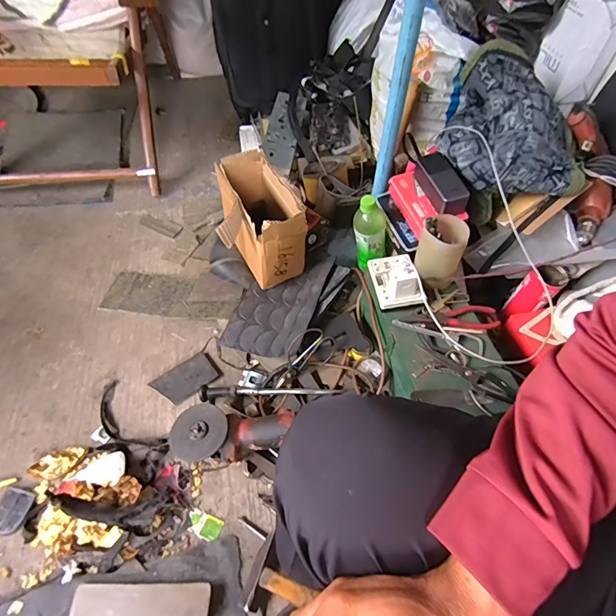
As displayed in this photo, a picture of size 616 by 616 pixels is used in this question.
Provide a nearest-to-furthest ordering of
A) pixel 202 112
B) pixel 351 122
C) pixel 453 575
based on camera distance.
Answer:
pixel 453 575 < pixel 351 122 < pixel 202 112

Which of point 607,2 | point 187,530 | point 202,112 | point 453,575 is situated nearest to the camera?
point 453,575

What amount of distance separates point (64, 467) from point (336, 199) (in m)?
0.717

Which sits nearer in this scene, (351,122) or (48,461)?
(48,461)

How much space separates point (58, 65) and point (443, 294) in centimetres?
87.9

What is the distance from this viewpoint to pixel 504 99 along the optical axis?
0.728 m

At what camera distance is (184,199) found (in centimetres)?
109.3

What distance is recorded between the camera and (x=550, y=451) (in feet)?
0.887

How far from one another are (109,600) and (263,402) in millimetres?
344

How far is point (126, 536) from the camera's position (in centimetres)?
61.6

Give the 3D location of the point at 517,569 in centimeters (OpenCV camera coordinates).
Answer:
(12.5, 15.5, 24.8)

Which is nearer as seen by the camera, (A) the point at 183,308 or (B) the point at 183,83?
(A) the point at 183,308

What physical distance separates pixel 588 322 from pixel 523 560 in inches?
6.37

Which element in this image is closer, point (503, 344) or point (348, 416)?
point (348, 416)

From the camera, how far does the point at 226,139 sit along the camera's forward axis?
4.093 feet

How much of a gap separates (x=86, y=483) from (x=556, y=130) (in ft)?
3.292

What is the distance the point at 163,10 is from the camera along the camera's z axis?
122.3cm

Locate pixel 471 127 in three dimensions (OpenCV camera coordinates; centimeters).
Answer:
(31.0, -34.2, 78.1)

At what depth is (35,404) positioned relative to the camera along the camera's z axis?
757 mm

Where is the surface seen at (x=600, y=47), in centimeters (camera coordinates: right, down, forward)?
(55.1, -49.2, 77.0)

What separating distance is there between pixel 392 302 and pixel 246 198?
406 mm

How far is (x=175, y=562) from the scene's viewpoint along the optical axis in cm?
61.4

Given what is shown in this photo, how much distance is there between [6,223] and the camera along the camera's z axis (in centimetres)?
99.1
